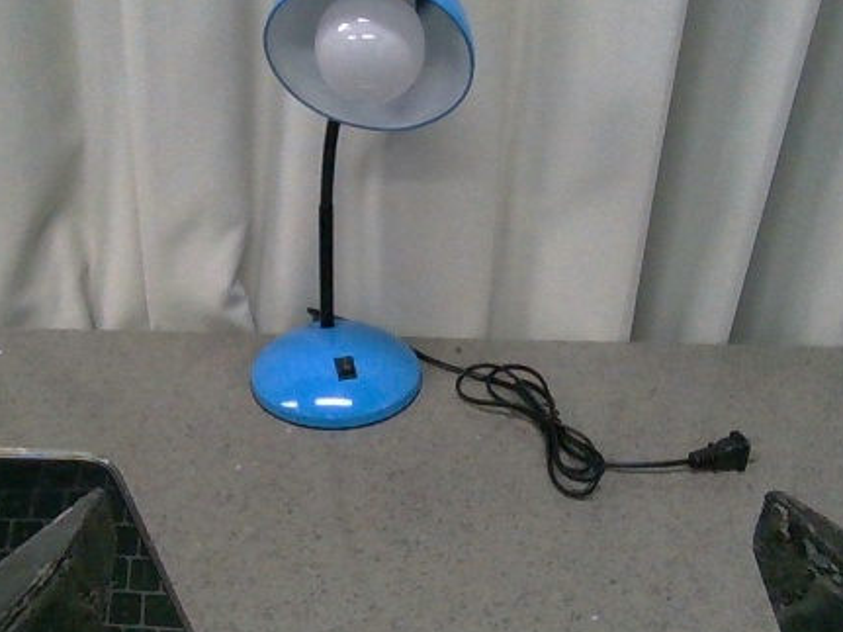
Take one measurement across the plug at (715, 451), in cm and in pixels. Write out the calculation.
True span ≈ 3.8 cm
Edge pixels: (695, 451), (750, 451)
Span in pixels = 750 − 695 = 55 px
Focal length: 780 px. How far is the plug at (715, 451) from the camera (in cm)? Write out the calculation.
Depth = focal length × true span / span in pixels = 780 × 3.8 / 55 = 53.9 cm
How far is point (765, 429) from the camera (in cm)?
58.1
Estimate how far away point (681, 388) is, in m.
0.63
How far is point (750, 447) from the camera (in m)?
0.53
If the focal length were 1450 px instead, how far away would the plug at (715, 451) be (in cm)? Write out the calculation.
Depth = focal length × true span / span in pixels = 1450 × 3.8 / 55 = 100.2 cm
